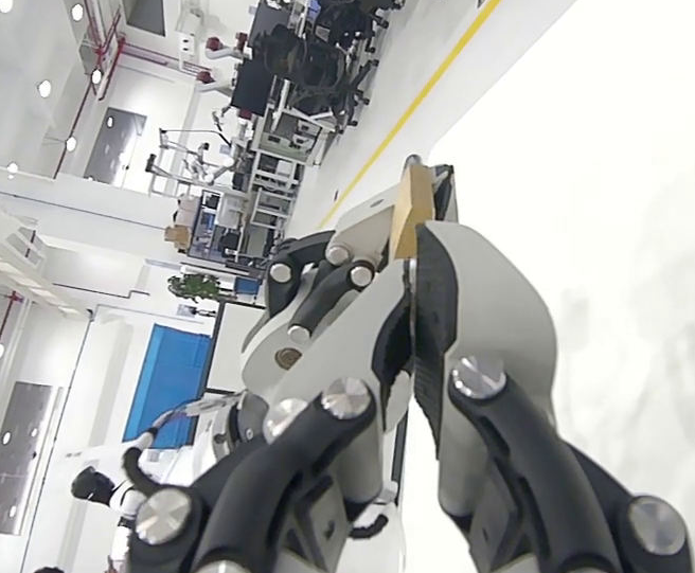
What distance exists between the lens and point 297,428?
0.097 meters

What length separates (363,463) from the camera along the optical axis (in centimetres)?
10.4

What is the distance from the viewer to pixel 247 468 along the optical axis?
3.61 inches

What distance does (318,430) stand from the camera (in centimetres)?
9.7

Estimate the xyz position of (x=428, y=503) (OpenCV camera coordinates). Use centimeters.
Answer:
(8.9, 23.4, 55.4)

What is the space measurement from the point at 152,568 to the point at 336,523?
0.035 metres

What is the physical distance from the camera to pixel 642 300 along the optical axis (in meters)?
0.306

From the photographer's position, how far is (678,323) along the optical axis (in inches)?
10.92

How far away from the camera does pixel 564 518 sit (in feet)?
0.259

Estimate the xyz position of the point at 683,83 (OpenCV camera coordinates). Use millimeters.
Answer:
(216, -131, 298)

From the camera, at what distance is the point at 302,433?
0.096m

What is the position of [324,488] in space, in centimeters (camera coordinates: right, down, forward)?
(-0.4, 3.7, 9.6)

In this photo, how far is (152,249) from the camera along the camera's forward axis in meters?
6.220
